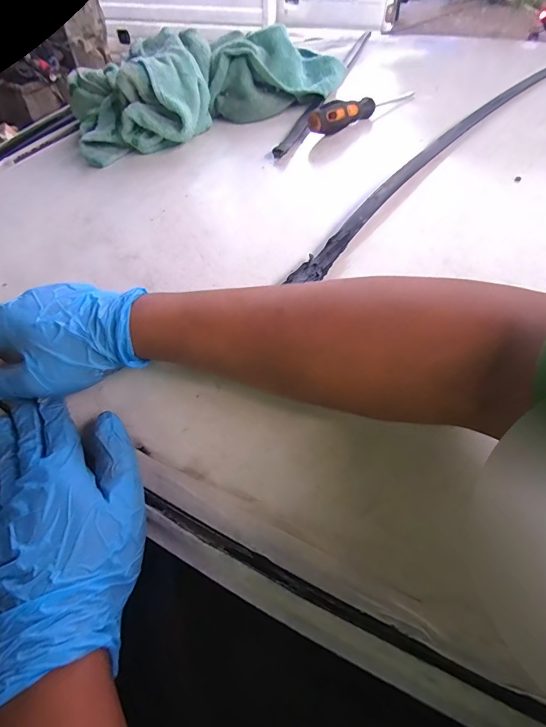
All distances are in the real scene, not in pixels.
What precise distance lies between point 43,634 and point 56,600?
0.047ft

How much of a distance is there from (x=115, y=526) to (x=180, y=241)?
26.7cm

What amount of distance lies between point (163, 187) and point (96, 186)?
0.285 ft

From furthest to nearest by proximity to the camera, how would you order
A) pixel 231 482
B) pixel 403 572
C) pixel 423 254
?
pixel 423 254
pixel 231 482
pixel 403 572

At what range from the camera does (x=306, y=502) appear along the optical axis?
240mm

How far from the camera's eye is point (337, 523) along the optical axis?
23.1 centimetres

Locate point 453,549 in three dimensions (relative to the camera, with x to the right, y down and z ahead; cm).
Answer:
(10.3, 10.6, 21.9)

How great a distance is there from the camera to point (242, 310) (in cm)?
24.2

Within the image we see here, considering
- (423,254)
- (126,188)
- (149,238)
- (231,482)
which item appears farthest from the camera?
(126,188)

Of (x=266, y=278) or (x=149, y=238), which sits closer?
(x=266, y=278)

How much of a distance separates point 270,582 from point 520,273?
0.303 metres

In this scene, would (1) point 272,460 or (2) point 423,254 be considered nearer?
(1) point 272,460

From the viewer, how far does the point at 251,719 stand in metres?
0.268

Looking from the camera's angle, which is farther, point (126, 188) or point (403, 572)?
point (126, 188)

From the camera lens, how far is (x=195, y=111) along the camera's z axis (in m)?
0.491

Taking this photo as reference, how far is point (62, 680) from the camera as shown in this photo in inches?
7.05

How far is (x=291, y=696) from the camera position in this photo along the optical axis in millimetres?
290

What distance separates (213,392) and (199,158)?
34.3cm

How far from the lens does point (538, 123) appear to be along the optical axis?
19.40 inches

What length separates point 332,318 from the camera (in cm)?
21.7

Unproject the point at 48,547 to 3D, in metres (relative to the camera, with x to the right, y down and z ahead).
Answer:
(-0.122, 0.100, 0.211)

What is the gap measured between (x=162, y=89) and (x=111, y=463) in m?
0.453

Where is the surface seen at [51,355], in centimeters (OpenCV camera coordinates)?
(-14.6, -0.5, 25.4)
